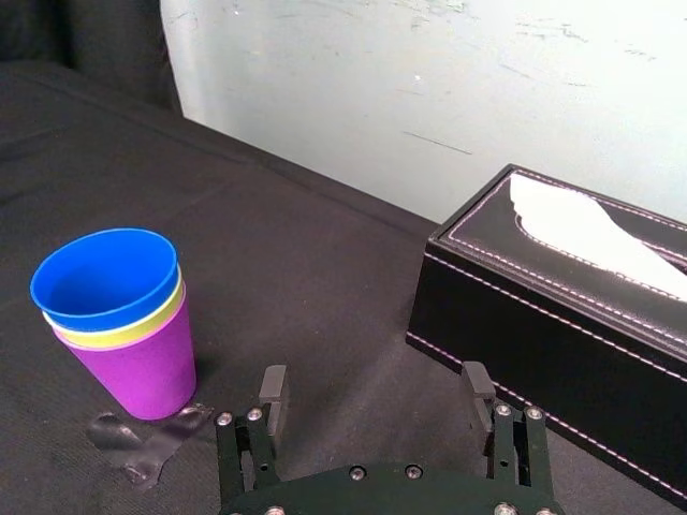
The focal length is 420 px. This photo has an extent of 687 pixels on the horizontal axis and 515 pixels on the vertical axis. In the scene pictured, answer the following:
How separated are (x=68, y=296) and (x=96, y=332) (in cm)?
4.2

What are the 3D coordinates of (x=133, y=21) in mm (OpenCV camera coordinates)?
(-390, -442, 763)

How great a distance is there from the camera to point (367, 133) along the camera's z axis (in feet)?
2.418

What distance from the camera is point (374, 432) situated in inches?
10.00

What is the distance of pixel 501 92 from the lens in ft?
1.840

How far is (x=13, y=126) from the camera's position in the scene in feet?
1.771

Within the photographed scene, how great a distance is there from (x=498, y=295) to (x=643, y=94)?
0.399 meters

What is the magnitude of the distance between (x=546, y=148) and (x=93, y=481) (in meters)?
0.590

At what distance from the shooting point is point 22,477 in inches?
8.88

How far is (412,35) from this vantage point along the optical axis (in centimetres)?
59.9

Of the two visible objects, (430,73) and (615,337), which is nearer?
(615,337)

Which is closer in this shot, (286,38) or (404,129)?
(404,129)

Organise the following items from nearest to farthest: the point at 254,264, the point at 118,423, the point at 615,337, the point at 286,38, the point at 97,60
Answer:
the point at 615,337 < the point at 118,423 < the point at 254,264 < the point at 286,38 < the point at 97,60

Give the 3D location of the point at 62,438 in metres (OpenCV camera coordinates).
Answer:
(-0.165, 0.101, 0.243)

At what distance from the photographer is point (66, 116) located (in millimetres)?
570

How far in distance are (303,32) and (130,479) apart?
0.707 metres

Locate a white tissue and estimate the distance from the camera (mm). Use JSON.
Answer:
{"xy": [602, 232], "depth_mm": 235}

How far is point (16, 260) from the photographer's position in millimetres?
353
